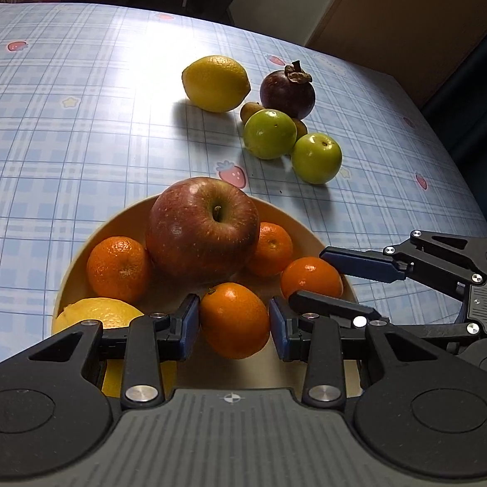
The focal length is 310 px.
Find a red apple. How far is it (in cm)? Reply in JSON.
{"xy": [203, 227], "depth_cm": 15.3}
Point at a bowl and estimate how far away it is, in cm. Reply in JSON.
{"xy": [72, 274], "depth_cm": 14.9}
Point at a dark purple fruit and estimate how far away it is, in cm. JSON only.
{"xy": [287, 90], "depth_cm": 28.1}
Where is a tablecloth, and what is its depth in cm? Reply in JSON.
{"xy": [11, 134], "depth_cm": 20.1}
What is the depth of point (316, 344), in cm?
8.4
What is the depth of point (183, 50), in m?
0.334
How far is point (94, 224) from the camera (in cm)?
19.5
